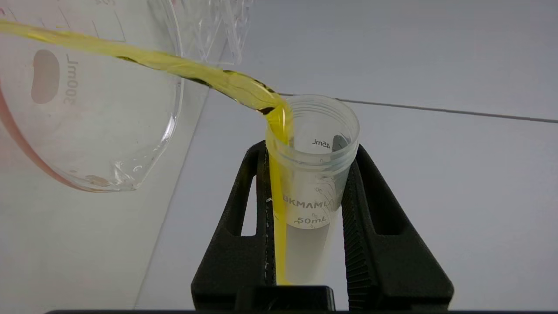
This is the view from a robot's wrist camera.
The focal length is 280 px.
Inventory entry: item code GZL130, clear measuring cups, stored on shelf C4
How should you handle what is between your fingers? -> Hold the small plastic cup with a light grip so that its thin walls don't get crushed.
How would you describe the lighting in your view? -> Dim and fairly even
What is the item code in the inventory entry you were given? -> GZL130
Is the point at (311, 174) more distant from the camera than 2 in? -> yes
The spot at pixel (226, 129) and the spot at pixel (314, 42): distance (inches)? -> 8.4 in
From the camera's point of view, is the spot at pixel (314, 42) or the spot at pixel (99, 103) farther away? -> the spot at pixel (314, 42)
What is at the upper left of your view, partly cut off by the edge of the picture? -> It is a large clear container with measurement markings on it.
I want to know how far the spot at pixel (99, 103) is from the point at (311, 174). (Unit: inches) -> 7.9 in
